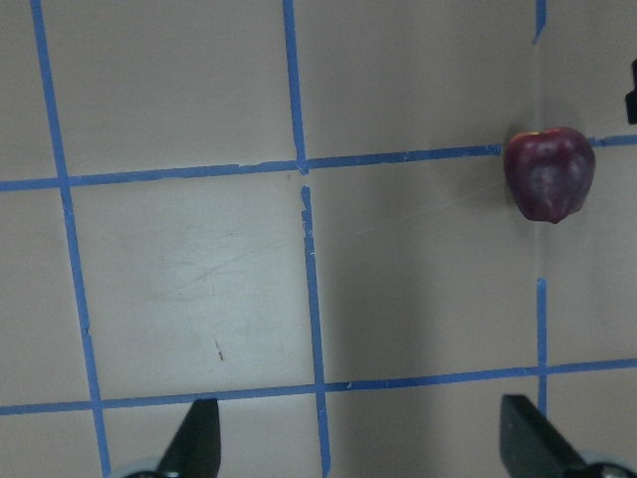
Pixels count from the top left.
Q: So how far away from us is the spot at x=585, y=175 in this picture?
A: 16.0 in
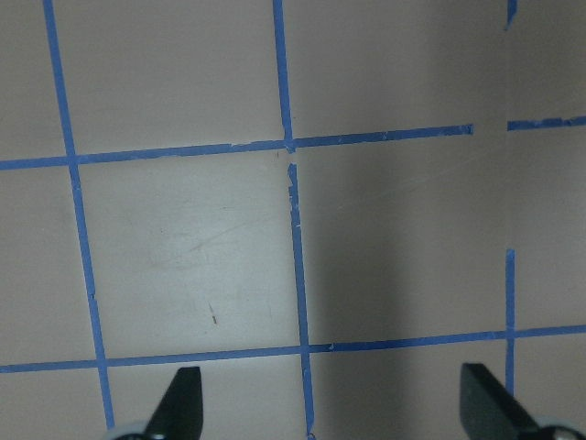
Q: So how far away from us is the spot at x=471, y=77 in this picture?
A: 17.7 in
